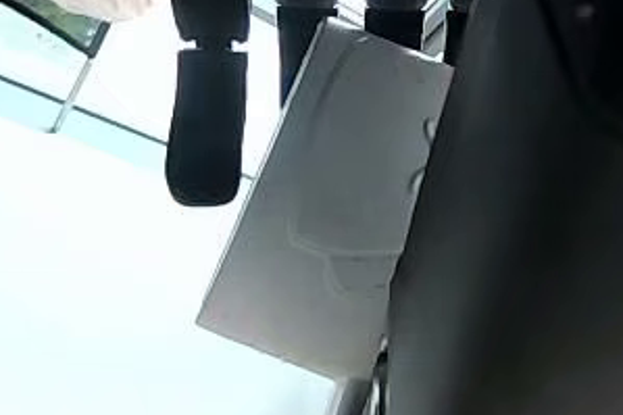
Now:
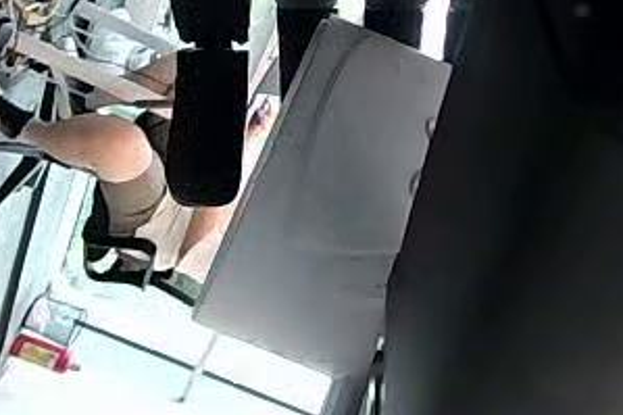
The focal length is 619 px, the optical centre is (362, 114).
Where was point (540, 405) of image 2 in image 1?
on the gripper
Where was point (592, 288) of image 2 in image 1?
on the gripper
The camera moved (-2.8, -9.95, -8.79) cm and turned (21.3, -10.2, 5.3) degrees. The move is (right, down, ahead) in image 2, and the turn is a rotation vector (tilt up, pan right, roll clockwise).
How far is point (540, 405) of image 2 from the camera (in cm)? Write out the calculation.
Same point in image 1: it moves with the camera, so can't triangulate
Depth by eye ≈ 5.8 cm
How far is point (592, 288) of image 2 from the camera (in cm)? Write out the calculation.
Same point in image 1: it moves with the camera, so can't triangulate
Depth by eye ≈ 5.3 cm
